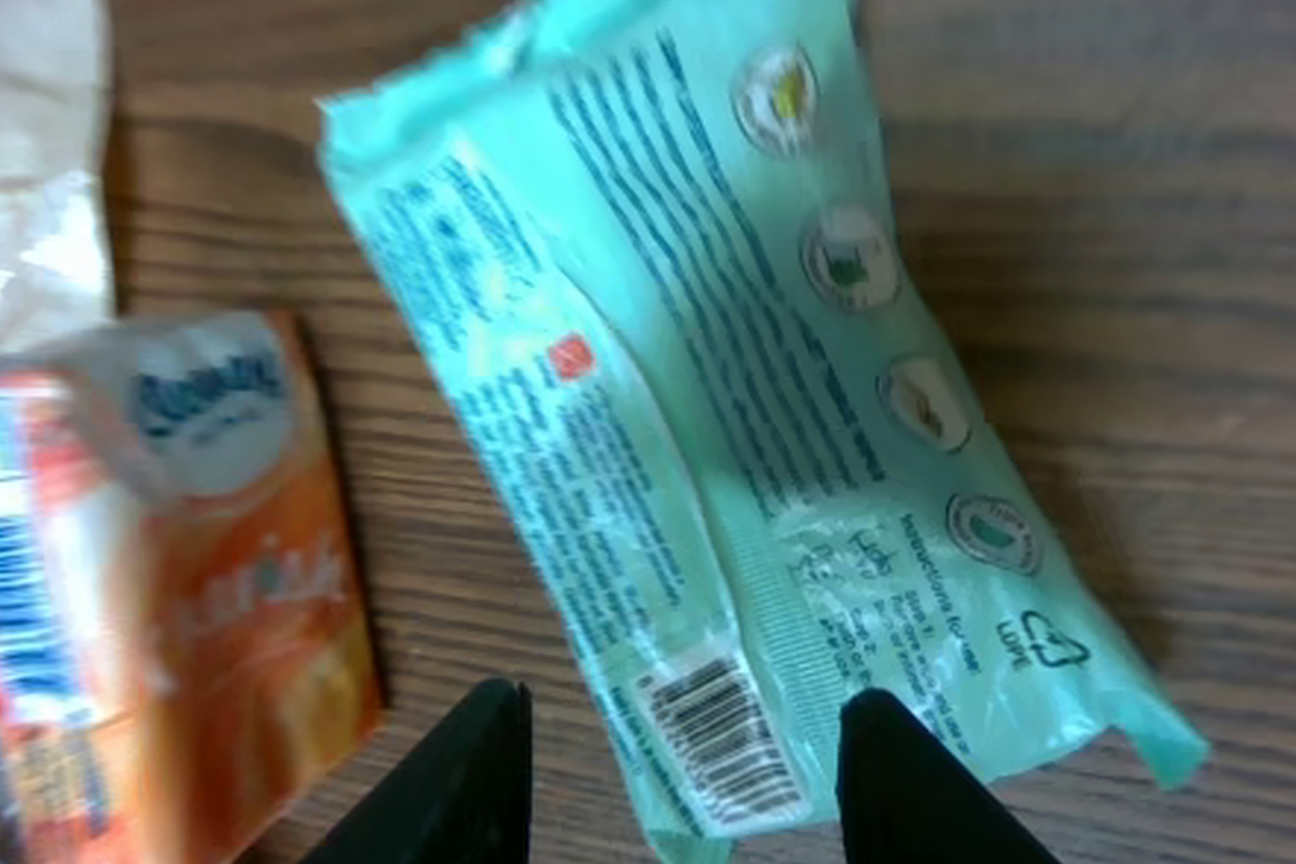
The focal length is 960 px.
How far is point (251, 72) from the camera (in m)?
0.159
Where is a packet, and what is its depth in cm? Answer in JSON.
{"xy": [606, 177], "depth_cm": 11.4}
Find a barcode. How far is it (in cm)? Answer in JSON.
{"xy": [706, 700], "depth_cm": 12.6}
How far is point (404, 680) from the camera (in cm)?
16.9
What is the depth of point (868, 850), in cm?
8.1
